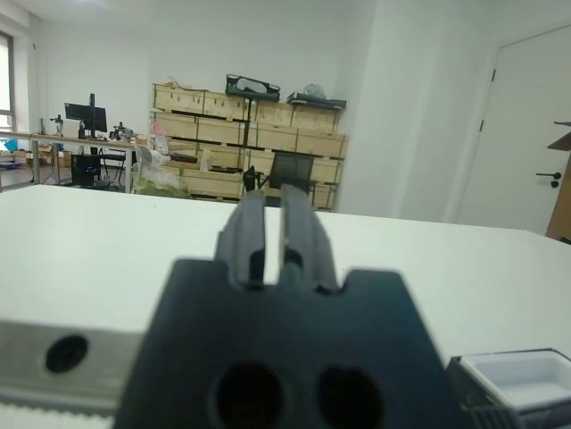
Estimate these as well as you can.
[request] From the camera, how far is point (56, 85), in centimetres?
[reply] approximately 375.5cm
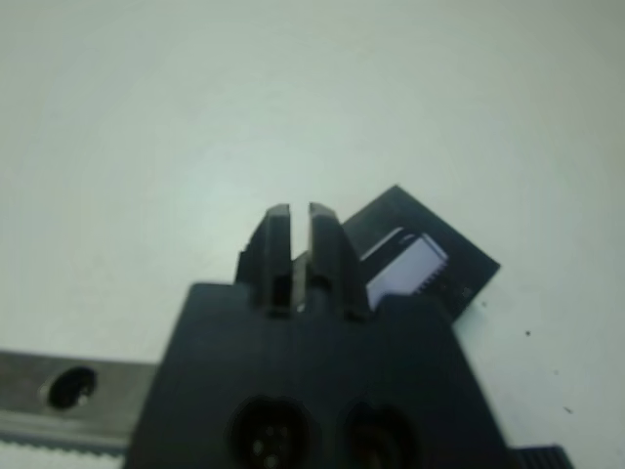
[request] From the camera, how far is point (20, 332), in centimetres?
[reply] approximately 10.9cm
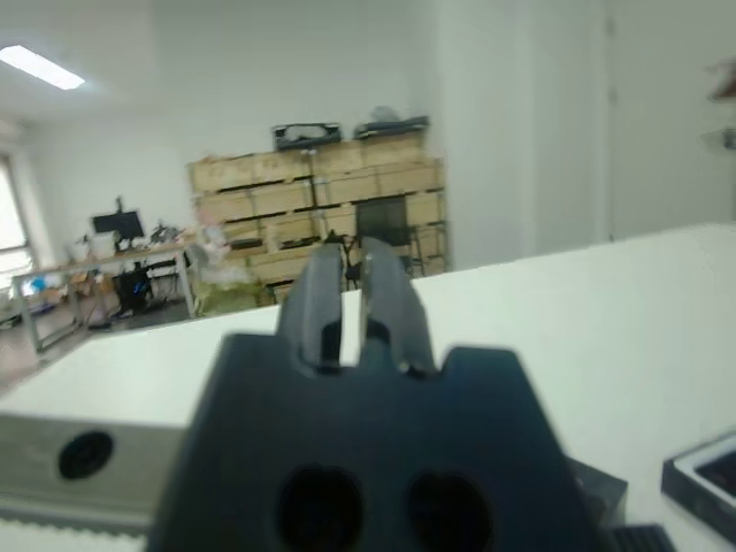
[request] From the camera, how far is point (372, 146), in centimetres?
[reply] approximately 268.6cm
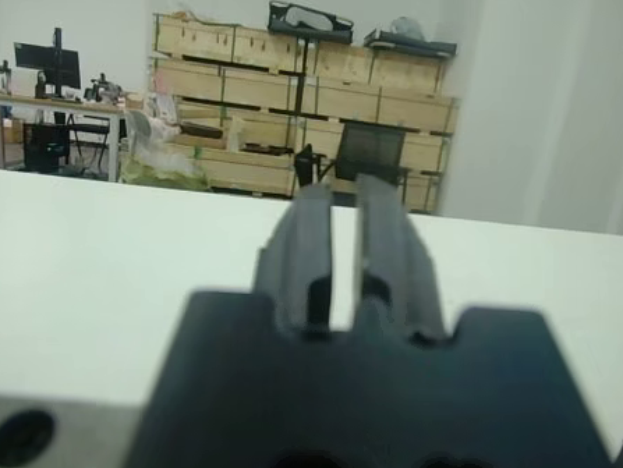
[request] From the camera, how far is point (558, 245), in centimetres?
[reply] approximately 61.0cm
